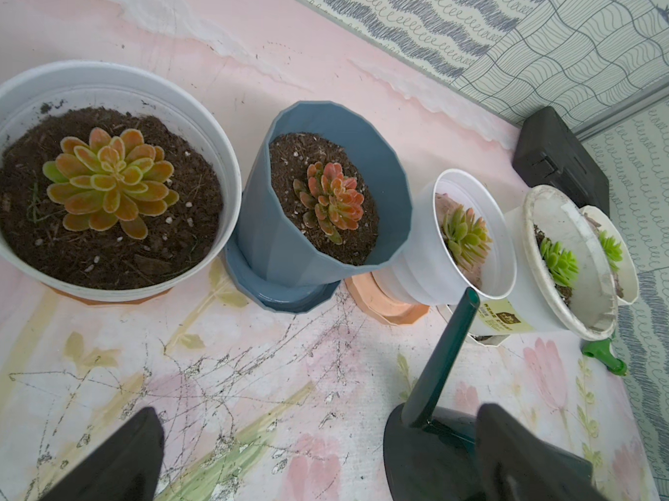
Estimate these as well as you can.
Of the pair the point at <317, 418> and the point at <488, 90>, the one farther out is the point at <488, 90>.
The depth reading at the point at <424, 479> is 11.9 inches.
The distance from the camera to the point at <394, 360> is 15.2 inches.
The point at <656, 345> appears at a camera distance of 27.3 inches.
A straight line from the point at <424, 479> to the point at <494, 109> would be 29.2 inches long.
